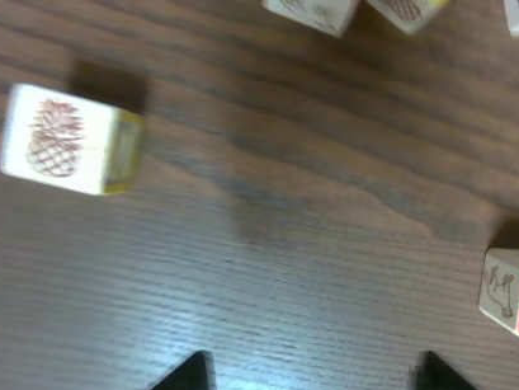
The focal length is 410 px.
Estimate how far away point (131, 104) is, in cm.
15.9
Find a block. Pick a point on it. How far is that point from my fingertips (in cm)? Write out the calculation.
Where the fingertips would meet: pixel (306, 375), depth ≈ 9.5 cm
Block: pixel (71, 137), depth ≈ 13.0 cm
Forward = object depth - fingertip depth = 13.0 - 9.5 = 3.5 cm
Right of the fingertips ≈ -7.5 cm
Down from the fingertips ≈ -6.3 cm
Total distance = √(forward² + right² + down²) = √(3.5² + (-7.5)² + (-6.3)²) = 10.4 cm
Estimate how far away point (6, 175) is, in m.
0.16
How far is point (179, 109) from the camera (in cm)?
16.1
